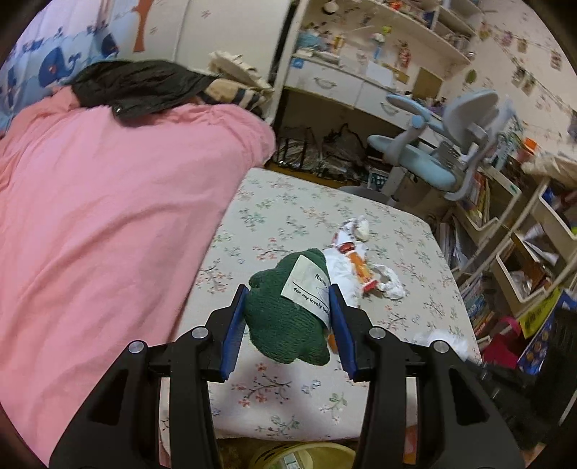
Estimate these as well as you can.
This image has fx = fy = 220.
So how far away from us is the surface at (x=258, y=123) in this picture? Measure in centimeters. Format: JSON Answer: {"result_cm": 65.4}
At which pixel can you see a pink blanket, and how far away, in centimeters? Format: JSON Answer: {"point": [108, 217], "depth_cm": 20.0}
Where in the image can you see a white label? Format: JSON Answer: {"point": [310, 289]}
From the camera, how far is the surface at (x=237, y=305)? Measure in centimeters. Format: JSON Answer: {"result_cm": 10.1}
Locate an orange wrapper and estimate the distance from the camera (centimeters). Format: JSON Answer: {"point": [362, 267], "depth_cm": 31.9}
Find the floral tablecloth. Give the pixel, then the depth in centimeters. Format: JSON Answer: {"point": [289, 217], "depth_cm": 40.5}
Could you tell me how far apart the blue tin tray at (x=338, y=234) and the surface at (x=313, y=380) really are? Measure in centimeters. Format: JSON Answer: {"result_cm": null}
